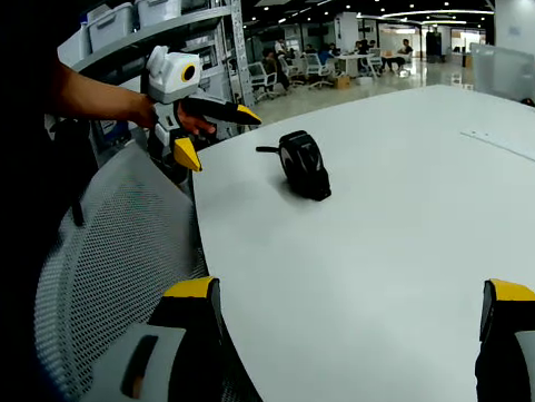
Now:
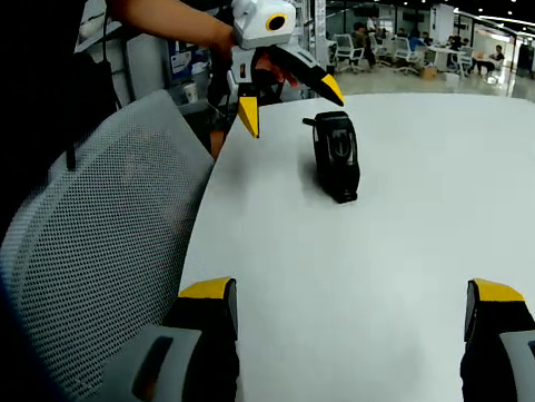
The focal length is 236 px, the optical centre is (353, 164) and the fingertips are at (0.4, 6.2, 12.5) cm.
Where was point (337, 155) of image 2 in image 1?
[309, 164]
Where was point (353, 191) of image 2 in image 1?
[327, 188]
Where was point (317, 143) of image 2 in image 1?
[287, 159]
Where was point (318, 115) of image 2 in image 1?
[283, 137]
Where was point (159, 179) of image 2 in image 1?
[157, 222]
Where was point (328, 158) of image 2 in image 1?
[302, 168]
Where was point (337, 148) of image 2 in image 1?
[308, 159]
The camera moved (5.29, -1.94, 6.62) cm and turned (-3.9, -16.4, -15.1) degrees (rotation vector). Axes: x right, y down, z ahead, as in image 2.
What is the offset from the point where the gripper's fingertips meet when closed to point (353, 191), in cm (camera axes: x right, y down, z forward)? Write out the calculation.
Same point in image 1: (327, 188)
Lens distortion: small
Corrected for the turn = (327, 188) rotated by (3.9, 16.4, 15.1) degrees = (391, 173)
Shift in x = 391 - 353 = 38 px
Pixels from centre = 391 - 353 = 38 px
Depth = (focal length * move right - pixels from centre * move ahead) / shift = (236 * 5.29 - 38 * 6.62) / 38 = (1248.44 - 251.56) / 38 = 996.88 / 38 = 26.2 cm
Right of the camera = (x - centre x) * depth / focal length = (353 - 353) * 26.2 / 236 = 0.0 cm
Down from the camera = (y - centre y) * depth / focal length = (191 - 164) * 26.2 / 236 = 3.0 cm
From the fingertips = (right, down, depth) - fingertips = (0.0, 3.0, 26.2) - (0.4, 6.2, 12.5) = (-0.4, -3.2, 13.7) cm
Between the fingers? no
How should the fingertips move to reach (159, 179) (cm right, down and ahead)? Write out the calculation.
Same point in image 1: (157, 222)
Lens distortion: significant, but it mostly cancels in the depth
Corrected for the turn = (157, 222) rotated by (3.9, 16.4, 15.1) degrees = (247, 161)
Shift in x = 247 - 159 = 88 px
Pixels from centre = 247 - 353 = -106 px
Depth = (focal length * move right - pixels from centre * move ahead) / shift = (236 * 5.29 - (-106) * 6.62) / 88 = (1248.44 - (-701.72)) / 88 = 1950.16 / 88 = 22.2 cm
Right of the camera: about -24.3 cm
Down from the camera: about 1.9 cm
From the fingertips = (right, down, depth) - fingertips = (-24.3, 1.9, 22.2) - (0.4, 6.2, 12.5) = (-24.7, -4.3, 9.7) cm
Between the fingers? no
